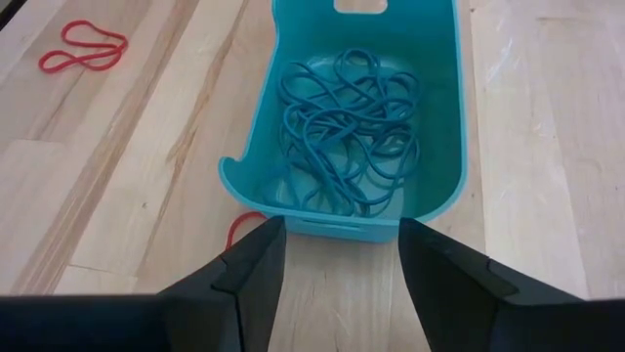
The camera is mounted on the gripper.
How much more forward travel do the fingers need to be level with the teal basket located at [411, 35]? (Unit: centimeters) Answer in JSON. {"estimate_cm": 12.6}
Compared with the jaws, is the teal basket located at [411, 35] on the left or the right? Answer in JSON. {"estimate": "right"}
